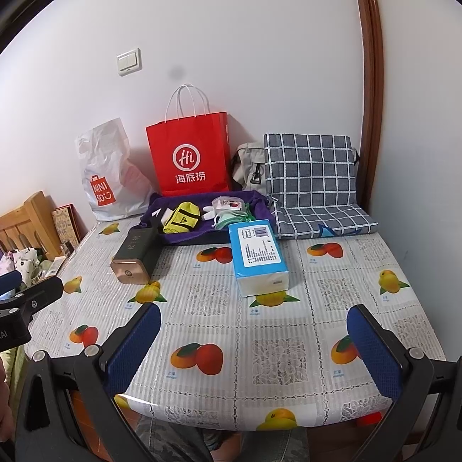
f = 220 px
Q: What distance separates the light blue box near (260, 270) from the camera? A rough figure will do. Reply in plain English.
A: Approximately 363mm.
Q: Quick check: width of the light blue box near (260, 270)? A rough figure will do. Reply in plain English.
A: My estimate is 87mm.
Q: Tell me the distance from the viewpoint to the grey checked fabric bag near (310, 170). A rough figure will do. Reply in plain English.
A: I'd say 574mm.
